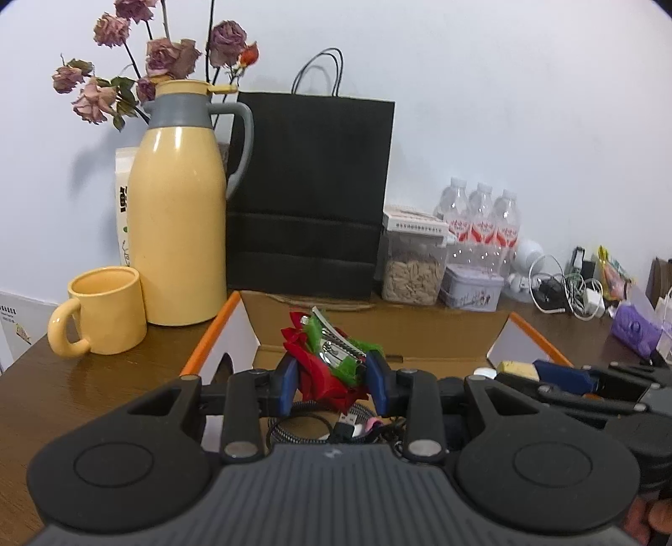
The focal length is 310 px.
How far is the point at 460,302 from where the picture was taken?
0.514 metres

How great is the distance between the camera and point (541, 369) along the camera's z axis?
18.6 cm

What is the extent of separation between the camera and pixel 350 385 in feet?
0.445

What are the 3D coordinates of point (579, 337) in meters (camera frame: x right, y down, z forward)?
(0.459, 0.106, 0.447)

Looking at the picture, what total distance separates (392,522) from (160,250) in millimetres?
371

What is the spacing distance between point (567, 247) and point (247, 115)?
0.772 m

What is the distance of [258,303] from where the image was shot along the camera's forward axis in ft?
1.071

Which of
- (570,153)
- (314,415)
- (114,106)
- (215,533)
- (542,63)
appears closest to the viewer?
(215,533)

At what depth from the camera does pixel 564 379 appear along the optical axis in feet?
0.542

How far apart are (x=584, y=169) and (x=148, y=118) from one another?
947mm

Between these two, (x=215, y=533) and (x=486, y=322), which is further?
(x=486, y=322)

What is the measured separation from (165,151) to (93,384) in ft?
0.887

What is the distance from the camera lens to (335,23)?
1.504 feet

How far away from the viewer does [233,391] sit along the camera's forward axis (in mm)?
87

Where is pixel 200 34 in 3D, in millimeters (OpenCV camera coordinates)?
(-270, -498, 445)

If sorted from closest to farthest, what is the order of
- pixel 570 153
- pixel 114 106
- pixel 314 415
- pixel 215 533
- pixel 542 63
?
1. pixel 215 533
2. pixel 314 415
3. pixel 114 106
4. pixel 542 63
5. pixel 570 153

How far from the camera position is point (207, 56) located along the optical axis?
330 millimetres

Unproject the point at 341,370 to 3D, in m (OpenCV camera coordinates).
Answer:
(0.003, 0.040, 0.136)

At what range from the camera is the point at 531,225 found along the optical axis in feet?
2.015

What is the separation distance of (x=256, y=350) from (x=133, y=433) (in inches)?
11.14

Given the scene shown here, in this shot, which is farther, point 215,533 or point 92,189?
point 92,189

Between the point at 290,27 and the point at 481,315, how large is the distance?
0.603 meters

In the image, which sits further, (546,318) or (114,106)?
(546,318)
